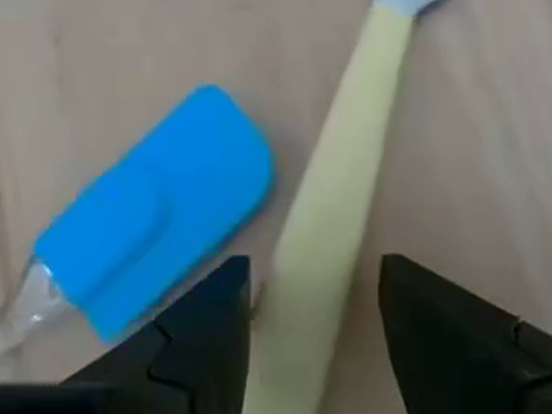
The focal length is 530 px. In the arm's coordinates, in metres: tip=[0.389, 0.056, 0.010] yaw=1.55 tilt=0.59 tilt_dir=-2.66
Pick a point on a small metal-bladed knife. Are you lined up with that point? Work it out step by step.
Small metal-bladed knife: pixel (334, 240)
Where the gripper would land: (317, 276)
Gap right in the image ~ 0.004 m
Gap up in the image ~ 0.008 m
Image right, in the arm's axes = (cos(yaw), sin(yaw)) = (cos(1.55), sin(1.55)) = (0.021, 1.000)
Image up, in the arm's axes = (-sin(yaw), cos(yaw)) = (-1.000, 0.021)
Move = gap right * image right + gap up * image up = 0.004 * (0.021, 1.000) + 0.008 * (-1.000, 0.021) = (-0.008, 0.004) m
Target = tip + move = (0.389, 0.056) + (-0.008, 0.004) = (0.381, 0.060) m
Distance to move = sqrt((-0.008)**2 + 0.004**2) = 0.009 m
Lined up (within 0.02 m)? 0.009 < 0.02, so yes
